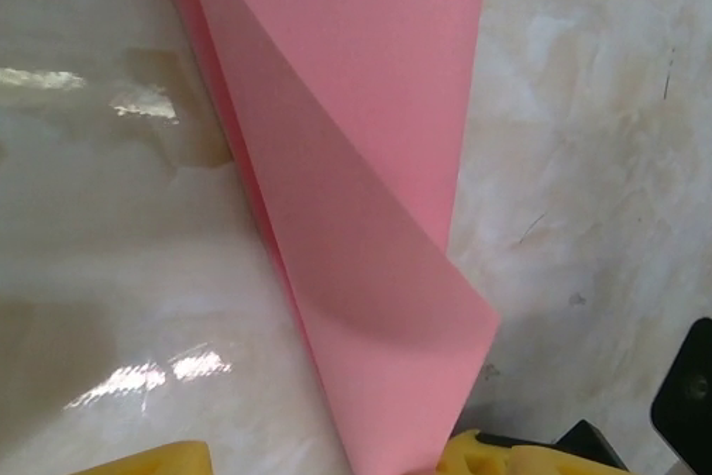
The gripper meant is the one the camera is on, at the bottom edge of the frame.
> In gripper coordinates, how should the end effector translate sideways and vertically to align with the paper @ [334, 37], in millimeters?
To line the gripper up with the paper @ [334, 37] in its own frame, it should move 5 millimeters to the left and 65 millimeters up.
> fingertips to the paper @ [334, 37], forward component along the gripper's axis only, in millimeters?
Moving straight along its axis, the tool tip reaches the level of the paper @ [334, 37] after 51 millimeters.
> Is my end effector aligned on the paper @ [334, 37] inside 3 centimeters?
No
